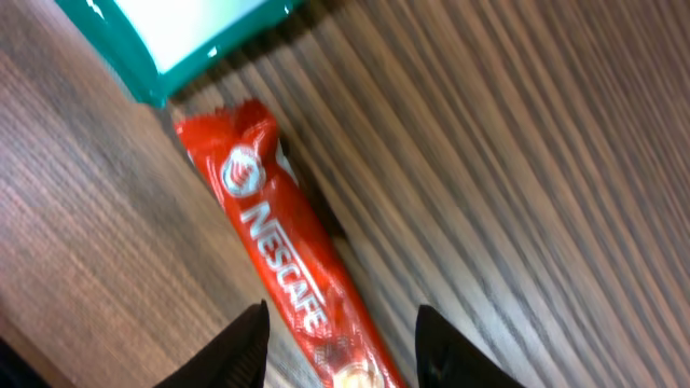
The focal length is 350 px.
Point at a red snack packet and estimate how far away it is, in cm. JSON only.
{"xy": [229, 138], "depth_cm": 10.5}
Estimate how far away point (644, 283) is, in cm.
11.8
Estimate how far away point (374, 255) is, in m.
0.122
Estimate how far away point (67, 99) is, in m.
0.115
